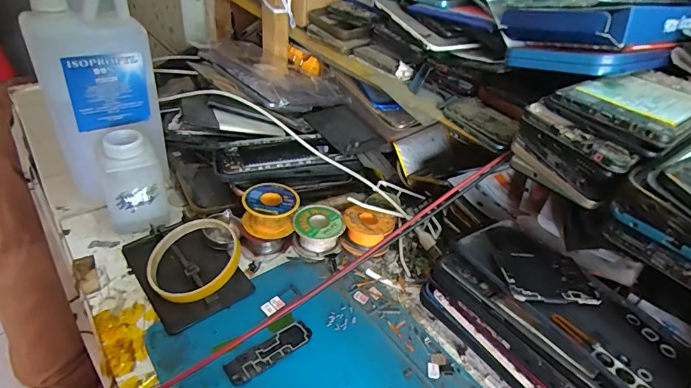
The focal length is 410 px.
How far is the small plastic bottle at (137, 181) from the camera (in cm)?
39.9
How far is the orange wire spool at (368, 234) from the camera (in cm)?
42.6
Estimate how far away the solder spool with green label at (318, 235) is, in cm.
42.5
